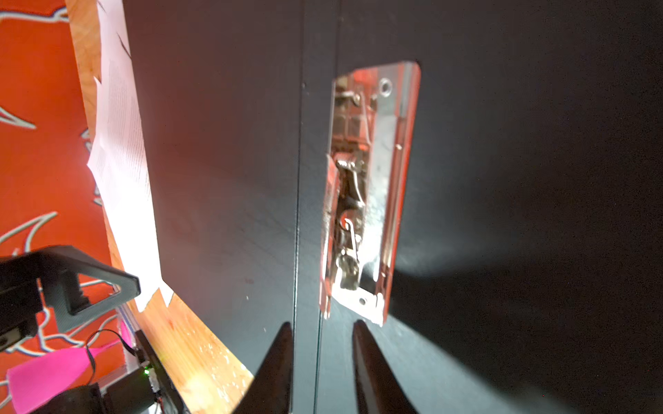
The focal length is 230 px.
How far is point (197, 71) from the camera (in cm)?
16.1
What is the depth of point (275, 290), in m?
0.152
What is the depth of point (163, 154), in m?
0.226
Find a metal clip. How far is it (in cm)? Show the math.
Pixel: (376, 92)
Edge pixels: (346, 307), (379, 66)
Size in the image = sqrt((379 - 346)^2 + (307 - 66)^2) = 243 px
True size: about 9.9 cm
Distance from the camera = focal length * true size / size in the image = 230 * 9.9 / 243 = 9.4 cm
